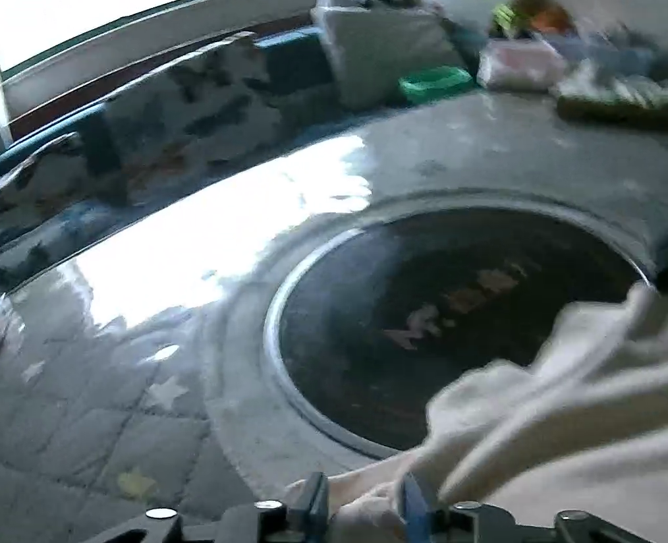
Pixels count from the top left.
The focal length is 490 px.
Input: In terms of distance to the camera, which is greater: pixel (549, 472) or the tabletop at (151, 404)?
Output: the tabletop at (151, 404)
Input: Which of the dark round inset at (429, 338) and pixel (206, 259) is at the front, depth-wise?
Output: the dark round inset at (429, 338)
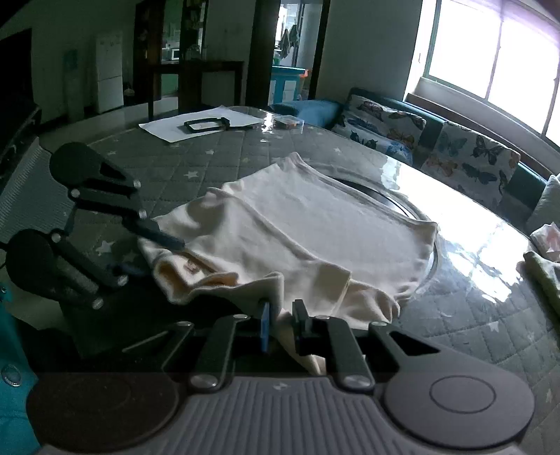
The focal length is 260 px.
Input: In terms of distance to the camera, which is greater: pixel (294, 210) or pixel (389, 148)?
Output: pixel (389, 148)
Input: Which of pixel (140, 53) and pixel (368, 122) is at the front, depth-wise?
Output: pixel (368, 122)
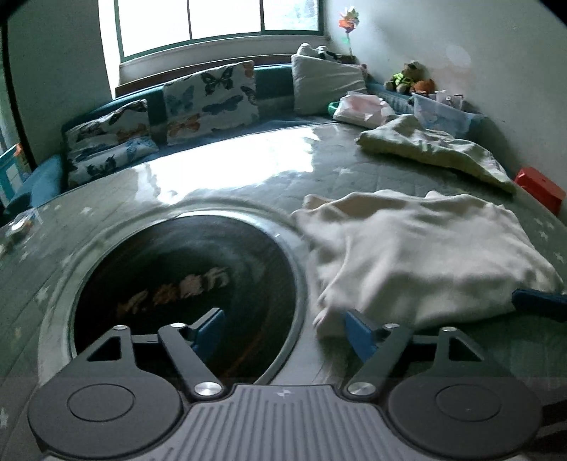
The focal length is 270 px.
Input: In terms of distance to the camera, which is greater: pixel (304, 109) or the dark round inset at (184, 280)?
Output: pixel (304, 109)
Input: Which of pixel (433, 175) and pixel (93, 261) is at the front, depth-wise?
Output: pixel (93, 261)
